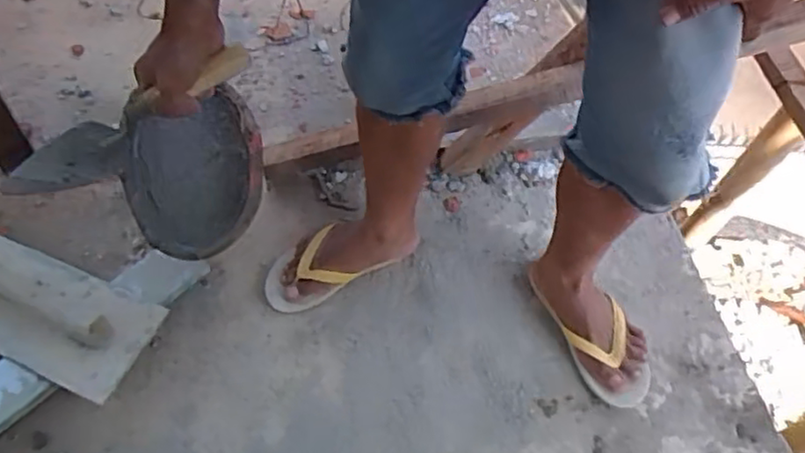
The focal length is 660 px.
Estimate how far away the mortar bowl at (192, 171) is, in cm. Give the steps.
Opposite edges: (215, 87), (215, 255)
True size ~ 23.2 cm
Apparent size = 255 - 87 = 168 px
Depth = focal length * true size / apparent size = 660 * 23.2 / 168 = 91.1 cm
